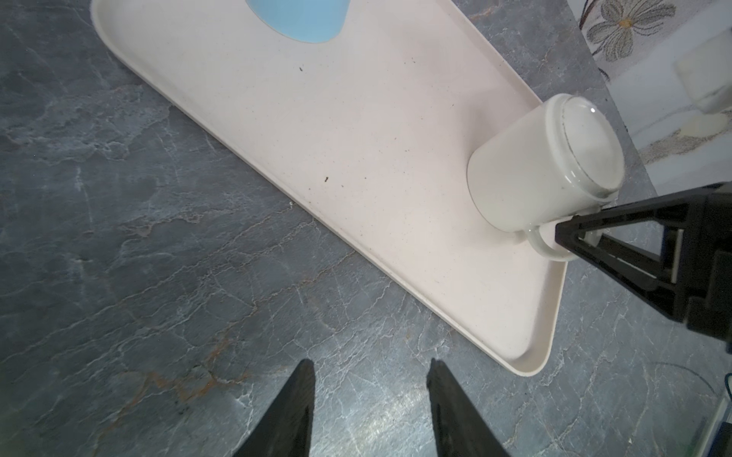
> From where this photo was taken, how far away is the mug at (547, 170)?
6.8 inches
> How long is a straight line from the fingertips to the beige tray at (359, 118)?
6.7 inches
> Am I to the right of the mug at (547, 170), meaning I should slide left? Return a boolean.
false
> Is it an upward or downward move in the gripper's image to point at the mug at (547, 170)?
up
